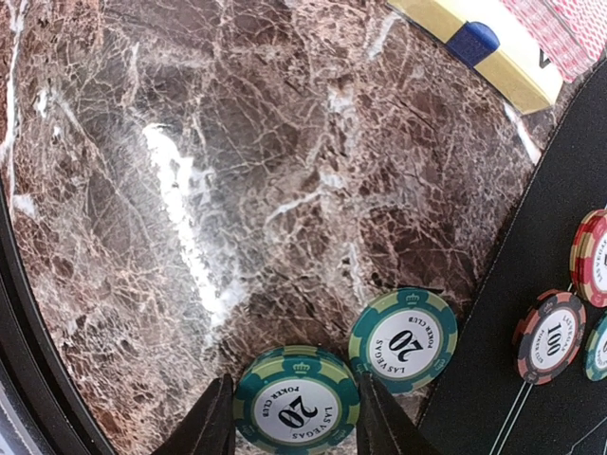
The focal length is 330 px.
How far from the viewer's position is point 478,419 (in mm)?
105

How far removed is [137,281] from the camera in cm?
10.2

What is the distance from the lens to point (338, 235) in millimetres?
100

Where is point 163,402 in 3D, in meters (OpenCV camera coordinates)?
(-0.050, 0.067, 0.106)

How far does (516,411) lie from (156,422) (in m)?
0.154

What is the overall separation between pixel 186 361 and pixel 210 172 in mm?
66

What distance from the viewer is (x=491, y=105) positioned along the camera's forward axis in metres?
0.097

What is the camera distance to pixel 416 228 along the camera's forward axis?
0.100m

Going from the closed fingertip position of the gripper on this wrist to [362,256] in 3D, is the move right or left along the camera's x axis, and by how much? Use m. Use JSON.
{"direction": "right", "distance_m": 0.021}

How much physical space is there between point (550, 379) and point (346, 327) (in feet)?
0.311

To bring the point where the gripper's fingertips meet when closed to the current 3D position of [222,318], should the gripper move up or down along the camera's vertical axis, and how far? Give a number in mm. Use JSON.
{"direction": "up", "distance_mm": 22}

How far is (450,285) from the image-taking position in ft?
0.335

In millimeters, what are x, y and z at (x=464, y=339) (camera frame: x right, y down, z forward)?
(61, 40, 102)

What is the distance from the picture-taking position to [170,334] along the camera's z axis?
10.3 cm

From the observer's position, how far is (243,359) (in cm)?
10.4

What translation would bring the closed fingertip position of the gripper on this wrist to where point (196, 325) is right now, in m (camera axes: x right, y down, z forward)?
(-0.033, -0.019, 0.009)

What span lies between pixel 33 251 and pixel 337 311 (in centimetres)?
12.0

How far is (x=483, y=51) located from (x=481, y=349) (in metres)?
0.104

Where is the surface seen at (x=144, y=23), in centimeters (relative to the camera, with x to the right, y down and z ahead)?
(-5.5, -7.5, 9.4)

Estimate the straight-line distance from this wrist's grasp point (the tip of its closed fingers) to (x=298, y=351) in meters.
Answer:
0.014

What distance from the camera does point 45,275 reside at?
0.334ft

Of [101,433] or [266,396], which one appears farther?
[101,433]
